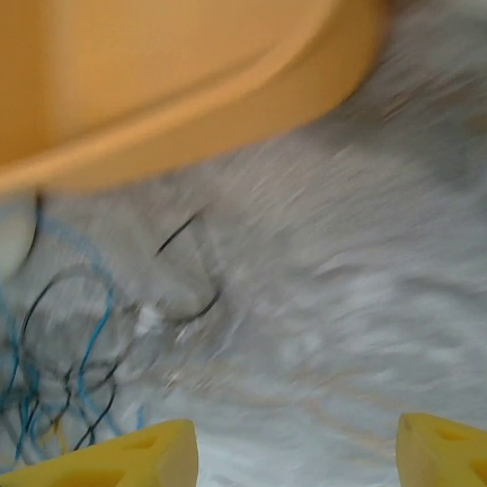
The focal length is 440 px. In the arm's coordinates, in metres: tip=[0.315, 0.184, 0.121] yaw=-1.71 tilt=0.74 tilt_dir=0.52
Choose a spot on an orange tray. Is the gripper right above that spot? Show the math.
Orange tray: pixel (62, 95)
Going straight down, the gripper lands at: (417, 381)
Gap right in the picture ≈ -0.213 m
Gap up in the picture ≈ 0.176 m
Picture right, in the arm's axes = (cos(yaw), sin(yaw)) = (cos(-1.71), sin(-1.71)) = (-0.139, -0.990)
Picture up, in the arm's axes = (-sin(yaw), cos(yaw)) = (0.990, -0.139)
Move = gap right × picture right + gap up × picture up = -0.213 × (-0.139, -0.990) + 0.176 × (0.990, -0.139) = (0.204, 0.186) m
Goal = tip + move = (0.315, 0.184) + (0.204, 0.186) = (0.519, 0.370) m
Distance to move = √(0.204² + 0.186²) = 0.276 m
Lined up (within 0.02 m)? 0.276 ≥ 0.02, so no
